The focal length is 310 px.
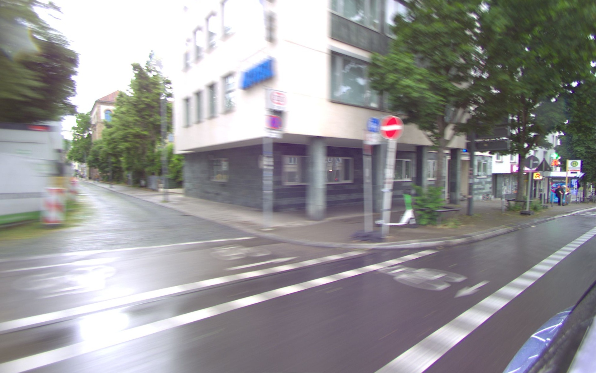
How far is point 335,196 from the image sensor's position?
15.5 meters

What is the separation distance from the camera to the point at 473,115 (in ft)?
35.9

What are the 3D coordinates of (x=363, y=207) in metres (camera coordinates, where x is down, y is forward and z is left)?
(1.13, 14.64, -3.33)

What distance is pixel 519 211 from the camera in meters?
15.1

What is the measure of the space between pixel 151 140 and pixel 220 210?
25.0 metres

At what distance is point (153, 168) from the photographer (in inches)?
1324

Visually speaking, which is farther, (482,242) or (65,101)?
(65,101)

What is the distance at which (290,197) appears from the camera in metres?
13.8

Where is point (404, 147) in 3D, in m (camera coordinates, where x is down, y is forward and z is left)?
(-1.98, 17.94, -6.43)

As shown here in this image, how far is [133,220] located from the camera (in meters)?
11.1

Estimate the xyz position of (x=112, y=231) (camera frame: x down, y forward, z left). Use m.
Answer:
(1.32, 8.76, 5.16)

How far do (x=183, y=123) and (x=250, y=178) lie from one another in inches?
245

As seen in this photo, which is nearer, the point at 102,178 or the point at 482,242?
the point at 482,242

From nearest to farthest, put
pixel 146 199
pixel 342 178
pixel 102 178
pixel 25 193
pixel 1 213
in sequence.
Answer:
pixel 1 213 < pixel 25 193 < pixel 342 178 < pixel 146 199 < pixel 102 178

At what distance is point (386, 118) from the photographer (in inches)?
325

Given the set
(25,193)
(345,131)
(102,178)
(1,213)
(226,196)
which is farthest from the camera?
(102,178)

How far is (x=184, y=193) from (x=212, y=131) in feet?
33.6

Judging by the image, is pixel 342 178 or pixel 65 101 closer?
pixel 342 178

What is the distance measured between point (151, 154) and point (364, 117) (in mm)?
29124

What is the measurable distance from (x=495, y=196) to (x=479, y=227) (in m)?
22.6

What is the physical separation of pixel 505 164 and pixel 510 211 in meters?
15.8

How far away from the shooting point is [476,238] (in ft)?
28.7

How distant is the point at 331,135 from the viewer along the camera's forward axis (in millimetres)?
11321
